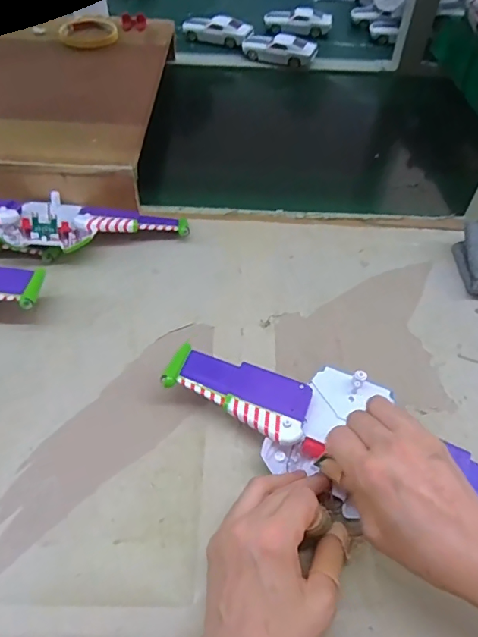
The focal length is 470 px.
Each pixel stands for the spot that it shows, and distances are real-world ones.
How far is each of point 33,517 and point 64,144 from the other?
0.397m

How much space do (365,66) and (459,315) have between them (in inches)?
23.34

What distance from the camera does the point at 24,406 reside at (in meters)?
0.399

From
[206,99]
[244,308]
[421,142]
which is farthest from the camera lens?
[421,142]

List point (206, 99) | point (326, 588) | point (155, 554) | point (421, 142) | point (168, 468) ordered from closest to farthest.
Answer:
point (326, 588)
point (155, 554)
point (168, 468)
point (206, 99)
point (421, 142)

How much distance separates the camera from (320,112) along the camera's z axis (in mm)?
861

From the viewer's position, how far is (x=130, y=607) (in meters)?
0.309

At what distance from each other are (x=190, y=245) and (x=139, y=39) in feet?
1.440

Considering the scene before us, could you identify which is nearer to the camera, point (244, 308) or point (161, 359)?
point (161, 359)

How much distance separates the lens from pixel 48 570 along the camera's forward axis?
0.319 meters

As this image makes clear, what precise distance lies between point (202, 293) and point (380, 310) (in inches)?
7.23

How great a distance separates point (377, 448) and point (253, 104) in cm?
73.1

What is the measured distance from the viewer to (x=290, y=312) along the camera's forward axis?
473 mm

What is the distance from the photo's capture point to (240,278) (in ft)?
1.627

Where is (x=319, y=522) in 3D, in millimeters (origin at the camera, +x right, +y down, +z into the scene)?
(53, 135, 309)

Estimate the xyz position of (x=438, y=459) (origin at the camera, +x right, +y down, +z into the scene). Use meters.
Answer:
(0.123, 0.087, 0.288)

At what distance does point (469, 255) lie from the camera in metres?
0.497

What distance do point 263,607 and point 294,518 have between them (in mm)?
51

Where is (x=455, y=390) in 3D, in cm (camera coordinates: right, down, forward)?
(19.6, 6.5, 42.1)

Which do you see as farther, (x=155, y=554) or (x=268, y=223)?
(x=268, y=223)

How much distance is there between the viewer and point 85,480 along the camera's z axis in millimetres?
361

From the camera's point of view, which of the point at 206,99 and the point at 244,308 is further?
the point at 206,99

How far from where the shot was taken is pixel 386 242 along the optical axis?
1.773ft
